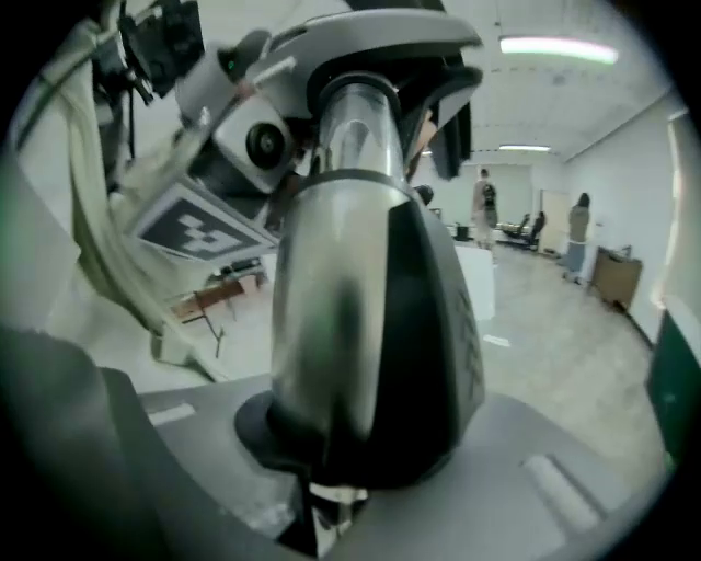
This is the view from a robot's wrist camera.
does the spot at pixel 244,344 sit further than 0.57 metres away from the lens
Yes.
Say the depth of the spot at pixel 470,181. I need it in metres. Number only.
4.213
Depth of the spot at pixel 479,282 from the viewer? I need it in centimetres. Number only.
90.2
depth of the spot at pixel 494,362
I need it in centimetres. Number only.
92.0
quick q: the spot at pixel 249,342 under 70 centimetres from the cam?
No.
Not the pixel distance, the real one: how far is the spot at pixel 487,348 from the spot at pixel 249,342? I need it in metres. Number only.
2.128
